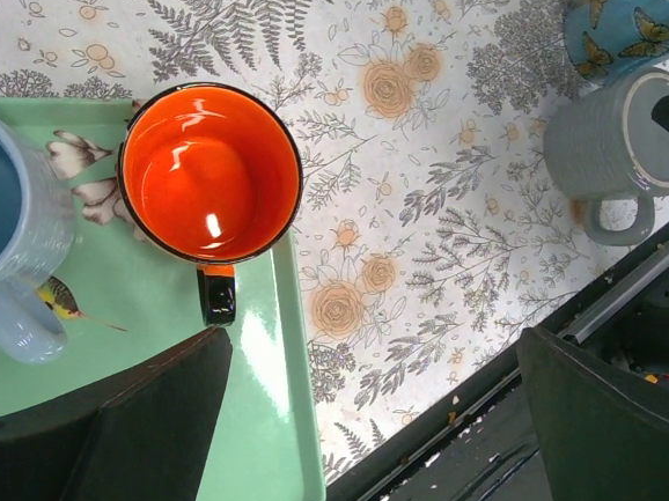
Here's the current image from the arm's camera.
**For a vector drawn from the light blue mug near [636, 26] to the orange mug near [210, 174] in image coordinates, does its horizontal component point left or right?**
left

**After img = np.fliplr(img), which side of the orange mug near [210, 174] is the handle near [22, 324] on, right or left?**
right

**Pulling a string tight with the handle as the anchor and the light blue mug near [636, 26] as the far end, which way does it stretch in the image, right or left?**
right

**If the picture were mirrored top-to-bottom, would the handle then sit nearer the bottom edge than the orange mug near [210, 174]?**
no

